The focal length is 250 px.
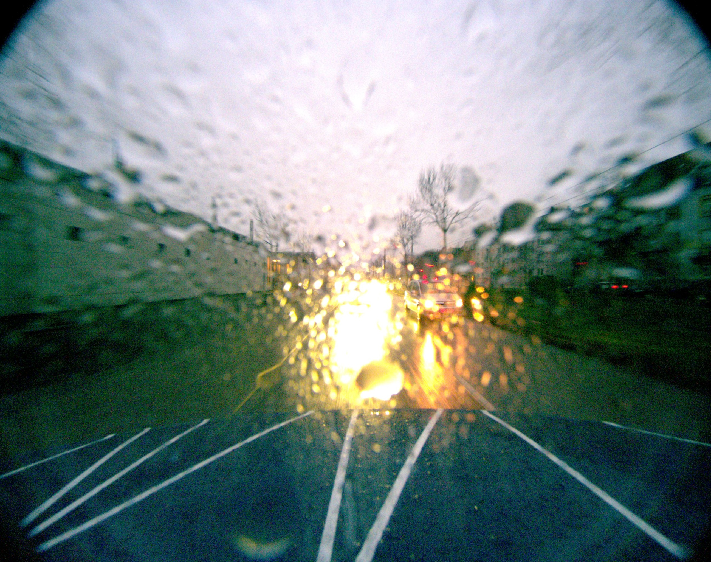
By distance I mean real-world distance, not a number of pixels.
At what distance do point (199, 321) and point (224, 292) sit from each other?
14.7 meters

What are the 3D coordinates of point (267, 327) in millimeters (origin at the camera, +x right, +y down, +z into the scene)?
(-3261, 1569, 9061)

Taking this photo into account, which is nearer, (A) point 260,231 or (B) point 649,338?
(B) point 649,338

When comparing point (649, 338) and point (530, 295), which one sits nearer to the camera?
point (649, 338)

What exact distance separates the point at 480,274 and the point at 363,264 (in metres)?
73.5

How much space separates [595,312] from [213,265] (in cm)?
2522

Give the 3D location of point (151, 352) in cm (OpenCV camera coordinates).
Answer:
(-462, 154, 560)

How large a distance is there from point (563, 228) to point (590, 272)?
1043 inches

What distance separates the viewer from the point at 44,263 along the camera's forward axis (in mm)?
9834

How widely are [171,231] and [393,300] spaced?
16583mm

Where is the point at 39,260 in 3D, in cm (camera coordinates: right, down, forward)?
(-1231, -90, 969)

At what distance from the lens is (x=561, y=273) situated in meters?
49.7

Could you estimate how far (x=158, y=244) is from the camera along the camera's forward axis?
15.4 m

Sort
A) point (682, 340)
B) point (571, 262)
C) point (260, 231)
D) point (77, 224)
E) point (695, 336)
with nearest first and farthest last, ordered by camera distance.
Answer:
point (682, 340)
point (695, 336)
point (77, 224)
point (260, 231)
point (571, 262)

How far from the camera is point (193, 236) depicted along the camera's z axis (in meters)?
18.6

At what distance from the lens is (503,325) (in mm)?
8045

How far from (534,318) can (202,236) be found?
870 inches

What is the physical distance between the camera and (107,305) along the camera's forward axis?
12329mm

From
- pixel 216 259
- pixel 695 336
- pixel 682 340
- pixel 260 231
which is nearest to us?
pixel 682 340

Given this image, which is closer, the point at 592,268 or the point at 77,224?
the point at 77,224

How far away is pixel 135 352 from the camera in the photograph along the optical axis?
18.4ft

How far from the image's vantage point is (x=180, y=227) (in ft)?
56.8

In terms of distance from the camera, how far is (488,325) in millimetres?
8756
